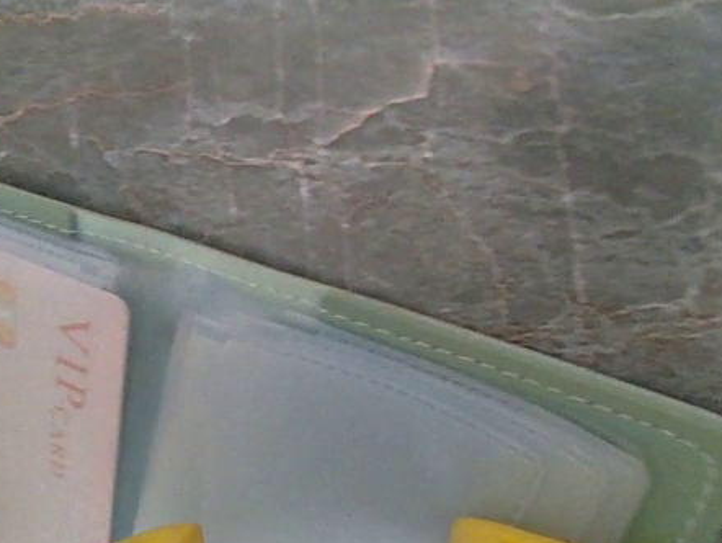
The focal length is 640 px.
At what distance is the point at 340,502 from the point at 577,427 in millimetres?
37

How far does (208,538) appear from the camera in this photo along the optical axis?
0.343ft

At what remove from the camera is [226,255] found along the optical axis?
9.9cm

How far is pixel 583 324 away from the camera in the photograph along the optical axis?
0.085 meters

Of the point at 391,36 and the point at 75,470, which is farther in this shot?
the point at 75,470

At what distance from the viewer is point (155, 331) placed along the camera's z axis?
0.330 ft

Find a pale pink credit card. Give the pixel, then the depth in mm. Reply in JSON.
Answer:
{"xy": [5, 396], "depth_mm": 109}

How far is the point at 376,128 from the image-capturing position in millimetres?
89

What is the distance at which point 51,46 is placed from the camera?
0.103 m

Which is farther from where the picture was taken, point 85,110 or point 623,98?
point 85,110

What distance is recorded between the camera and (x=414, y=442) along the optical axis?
92 millimetres

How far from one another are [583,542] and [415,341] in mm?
37

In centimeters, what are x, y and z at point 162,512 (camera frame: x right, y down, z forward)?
(-3.4, 4.2, 10.7)

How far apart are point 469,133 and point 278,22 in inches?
1.22

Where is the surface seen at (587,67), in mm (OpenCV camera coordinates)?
(27, -24, 80)

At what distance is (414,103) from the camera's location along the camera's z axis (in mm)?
87

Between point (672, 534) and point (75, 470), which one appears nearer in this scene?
point (672, 534)

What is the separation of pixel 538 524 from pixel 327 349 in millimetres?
39
